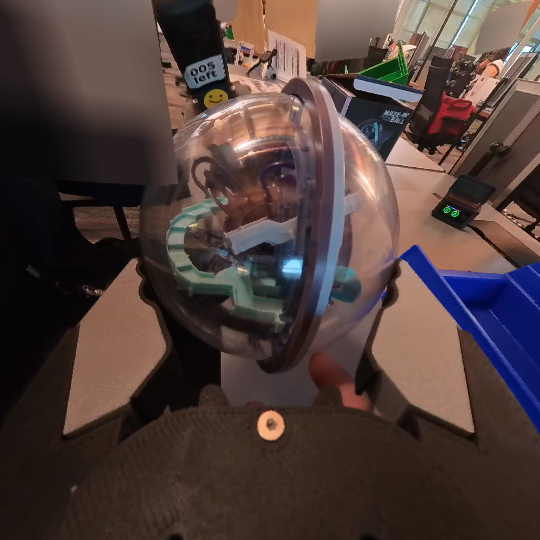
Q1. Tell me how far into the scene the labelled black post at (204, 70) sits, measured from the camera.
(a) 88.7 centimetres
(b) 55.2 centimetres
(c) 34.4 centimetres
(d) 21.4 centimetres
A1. (d)

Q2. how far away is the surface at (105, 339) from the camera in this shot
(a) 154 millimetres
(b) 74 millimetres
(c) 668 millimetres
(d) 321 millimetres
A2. (b)

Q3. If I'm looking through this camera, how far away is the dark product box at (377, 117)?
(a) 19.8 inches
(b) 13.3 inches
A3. (a)

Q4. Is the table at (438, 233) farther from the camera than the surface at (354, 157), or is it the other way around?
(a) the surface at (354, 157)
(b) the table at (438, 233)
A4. (b)

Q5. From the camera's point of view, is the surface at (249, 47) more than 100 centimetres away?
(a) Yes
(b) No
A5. (a)

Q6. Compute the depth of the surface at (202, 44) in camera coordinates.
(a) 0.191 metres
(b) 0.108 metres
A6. (a)

